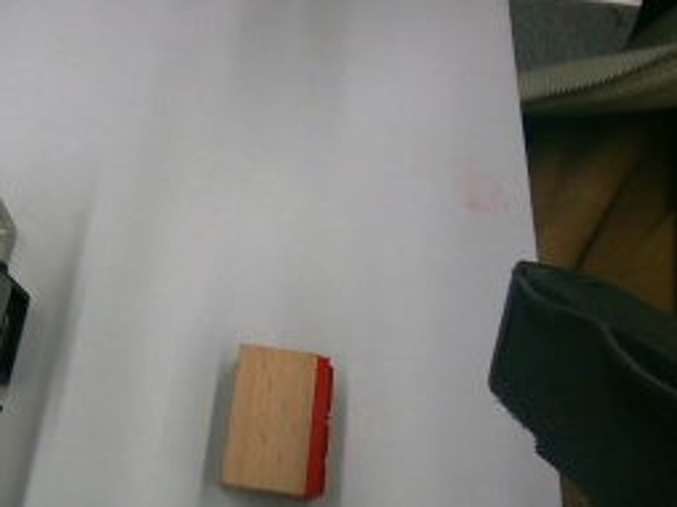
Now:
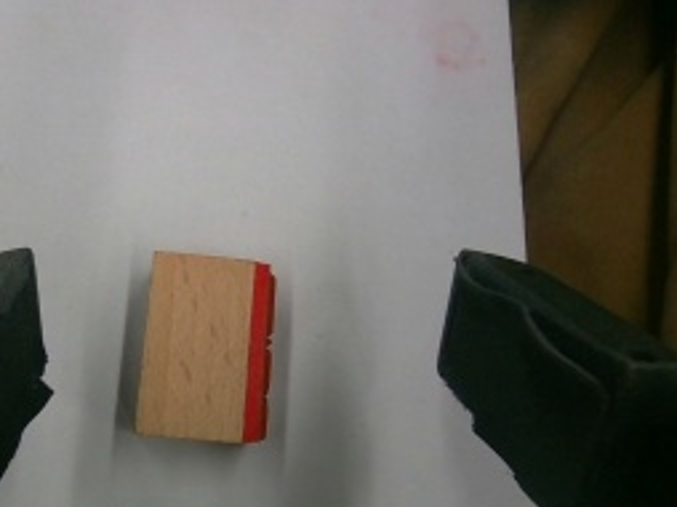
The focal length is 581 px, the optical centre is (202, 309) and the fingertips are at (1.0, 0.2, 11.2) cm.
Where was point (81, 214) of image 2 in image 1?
[183, 315]
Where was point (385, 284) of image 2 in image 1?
[426, 378]
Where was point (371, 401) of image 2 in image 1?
[414, 474]
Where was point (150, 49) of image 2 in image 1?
[239, 196]
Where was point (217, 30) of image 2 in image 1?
[290, 183]
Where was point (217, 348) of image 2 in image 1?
[286, 420]
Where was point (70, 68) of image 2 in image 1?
[179, 208]
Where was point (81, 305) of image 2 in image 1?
[180, 388]
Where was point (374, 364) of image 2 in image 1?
[417, 443]
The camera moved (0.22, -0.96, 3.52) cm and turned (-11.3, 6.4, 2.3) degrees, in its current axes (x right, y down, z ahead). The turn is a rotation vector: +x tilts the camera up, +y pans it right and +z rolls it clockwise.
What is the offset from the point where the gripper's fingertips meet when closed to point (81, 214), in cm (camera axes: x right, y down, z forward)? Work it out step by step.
In image 1: (183, 315)
Lens distortion: small
With the camera's turn undone = (183, 315) rotated by (11.3, -6.4, -2.3) degrees = (114, 201)
Shift in x = 114 - 81 = 33 px
Pixels from centre = 114 - 202 = -88 px
Depth = (focal length * move right - pixels from centre * move ahead) / shift = (581 * 0.22 - (-88) * 3.52) / 33 = (127.82 - (-309.76)) / 33 = 437.58 / 33 = 13.3 cm
Right of the camera = (x - centre x) * depth / focal length = (81 - 202) * 13.3 / 581 = -2.8 cm
Down from the camera = (y - centre y) * depth / focal length = (214 - 309) * 13.3 / 581 = -2.2 cm
From the fingertips = (right, down, depth) - fingertips = (-2.8, -2.2, 13.3) - (1.0, 0.2, 11.2) = (-3.8, -2.4, 2.1) cm
Would the fingertips close on that exact spot? no
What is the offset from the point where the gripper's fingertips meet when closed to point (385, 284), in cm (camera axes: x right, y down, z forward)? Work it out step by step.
In image 1: (426, 378)
Lens distortion: small
With the camera's turn undone = (426, 378) rotated by (11.3, -6.4, -2.3) degrees = (354, 255)
Shift in x = 354 - 385 = -31 px
Pixels from centre = 354 - 202 = 152 px
Depth = (focal length * move right - pixels from centre * move ahead) / shift = (581 * 0.22 - 152 * 3.52) / (-31) = (127.82 - 535.04) / (-31) = -407.22 / (-31) = 13.1 cm
Right of the camera = (x - centre x) * depth / focal length = (385 - 202) * 13.1 / 581 = 4.1 cm
Down from the camera = (y - centre y) * depth / focal length = (284 - 309) * 13.1 / 581 = -0.6 cm
From the fingertips = (right, down, depth) - fingertips = (4.1, -0.6, 13.1) - (1.0, 0.2, 11.2) = (3.1, -0.8, 1.9) cm
Would the fingertips close on that exact spot? no
